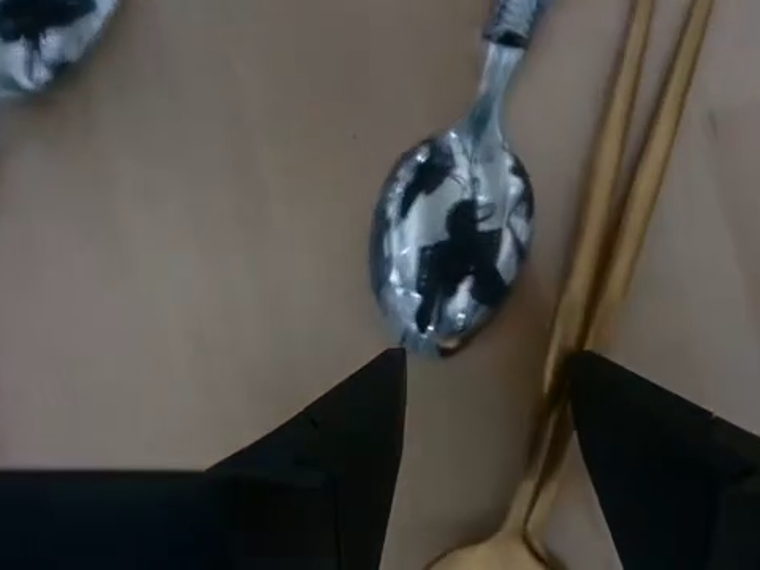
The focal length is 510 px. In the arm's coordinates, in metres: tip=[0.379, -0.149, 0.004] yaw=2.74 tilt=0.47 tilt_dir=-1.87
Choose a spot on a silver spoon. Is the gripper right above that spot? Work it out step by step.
Silver spoon: at (455, 208)
Where the gripper would land: (496, 377)
Error right in the picture ≈ -0.009 m
Error up in the picture ≈ 0.036 m
Picture right, in the arm's axes = (cos(yaw), sin(yaw)) = (cos(2.74), sin(2.74)) = (-0.920, 0.391)
Picture up, in the arm's axes = (-sin(yaw), cos(yaw)) = (-0.391, -0.920)
Move = error right × picture right + error up × picture up = -0.009 × (-0.920, 0.391) + 0.036 × (-0.391, -0.920) = (-0.006, -0.037) m
New position = tip + move = (0.379, -0.149) + (-0.006, -0.037) = (0.373, -0.186) m
Length of the move = √((-0.006)² + (-0.037)²) = 0.037 m
Lined up (within 0.02 m)? 0.037 ≥ 0.02, so no
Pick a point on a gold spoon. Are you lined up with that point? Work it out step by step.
Gold spoon: at (581, 334)
Where the gripper would land: (496, 377)
Error right in the picture ≈ 0.019 m
Error up in the picture ≈ 0.009 m
Picture right, in the arm's axes = (cos(yaw), sin(yaw)) = (cos(2.74), sin(2.74)) = (-0.920, 0.391)
Picture up, in the arm's axes = (-sin(yaw), cos(yaw)) = (-0.391, -0.920)
Move = error right × picture right + error up × picture up = 0.019 × (-0.920, 0.391) + 0.009 × (-0.391, -0.920) = (-0.021, -0.001) m
New position = tip + move = (0.379, -0.149) + (-0.021, -0.001) = (0.358, -0.150) m
Length of the move = √((-0.021)² + (-0.001)²) = 0.021 m
Lined up (within 0.02 m)? 0.021 ≥ 0.02, so no
